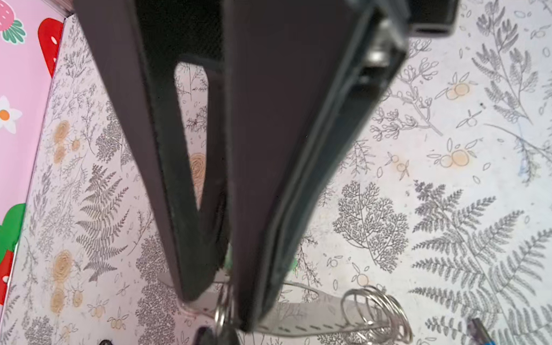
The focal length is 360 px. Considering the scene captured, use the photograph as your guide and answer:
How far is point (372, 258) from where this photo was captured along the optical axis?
326mm

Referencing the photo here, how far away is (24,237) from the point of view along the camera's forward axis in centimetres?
51.8

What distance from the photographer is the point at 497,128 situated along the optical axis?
31.7 centimetres

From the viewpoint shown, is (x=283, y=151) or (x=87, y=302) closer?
(x=283, y=151)

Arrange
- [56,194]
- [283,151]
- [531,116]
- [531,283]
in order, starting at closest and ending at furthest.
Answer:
[283,151]
[531,283]
[531,116]
[56,194]

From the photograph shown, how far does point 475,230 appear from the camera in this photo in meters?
0.30

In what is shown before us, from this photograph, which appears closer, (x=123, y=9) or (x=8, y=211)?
(x=123, y=9)

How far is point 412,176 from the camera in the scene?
33.1 cm

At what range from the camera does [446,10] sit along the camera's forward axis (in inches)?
3.40

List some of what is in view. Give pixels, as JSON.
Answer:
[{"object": "keyring", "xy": [303, 313]}]

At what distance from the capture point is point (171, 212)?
83mm

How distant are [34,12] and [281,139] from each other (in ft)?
2.65

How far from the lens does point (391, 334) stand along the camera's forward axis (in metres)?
0.31

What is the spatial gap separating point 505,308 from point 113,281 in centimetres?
38.3

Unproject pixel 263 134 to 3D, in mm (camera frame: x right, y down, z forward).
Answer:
(-3, -6, 63)

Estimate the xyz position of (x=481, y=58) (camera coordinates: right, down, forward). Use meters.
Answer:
(0.173, -0.094, 0.336)

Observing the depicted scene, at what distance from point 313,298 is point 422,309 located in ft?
0.28

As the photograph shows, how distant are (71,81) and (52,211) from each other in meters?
0.23
